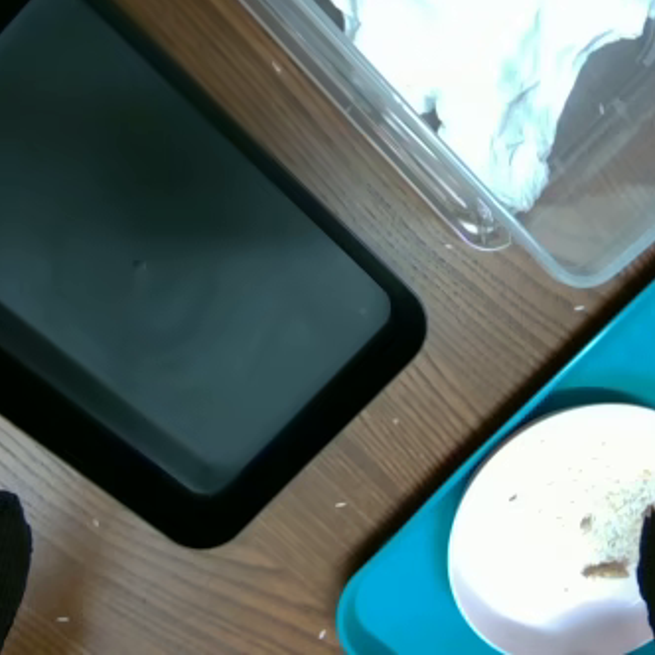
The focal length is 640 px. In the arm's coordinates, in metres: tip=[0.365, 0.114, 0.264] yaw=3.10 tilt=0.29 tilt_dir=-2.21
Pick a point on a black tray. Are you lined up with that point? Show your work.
Black tray: pixel (101, 281)
Where the gripper would land: (258, 258)
Error right in the picture ≈ -0.085 m
Error up in the picture ≈ -0.012 m
Picture right, in the arm's axes = (cos(yaw), sin(yaw)) = (cos(3.10), sin(3.10)) = (-0.999, 0.042)
Picture up, in the arm's axes = (-sin(yaw), cos(yaw)) = (-0.042, -0.999)
Move = error right * picture right + error up * picture up = -0.085 * (-0.999, 0.042) + (-0.012) * (-0.042, -0.999) = (0.085, 0.008) m
New position = tip + move = (0.365, 0.114) + (0.085, 0.008) = (0.450, 0.122) m
Distance to move = sqrt(0.085^2 + 0.008^2) = 0.085 m
Lined up (within 0.02 m)? 0.085 >= 0.02, so no
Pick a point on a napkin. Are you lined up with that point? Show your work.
Napkin: pixel (494, 26)
Where the gripper would land: (258, 258)
Error right in the picture ≈ 0.124 m
Error up in the picture ≈ 0.122 m
Picture right, in the arm's axes = (cos(yaw), sin(yaw)) = (cos(3.10), sin(3.10)) = (-0.999, 0.042)
Picture up, in the arm's axes = (-sin(yaw), cos(yaw)) = (-0.042, -0.999)
Move = error right * picture right + error up * picture up = 0.124 * (-0.999, 0.042) + 0.122 * (-0.042, -0.999) = (-0.129, -0.117) m
New position = tip + move = (0.365, 0.114) + (-0.129, -0.117) = (0.236, -0.003) m
Distance to move = sqrt((-0.129)^2 + (-0.117)^2) = 0.174 m
Lined up (within 0.02 m)? 0.174 >= 0.02, so no
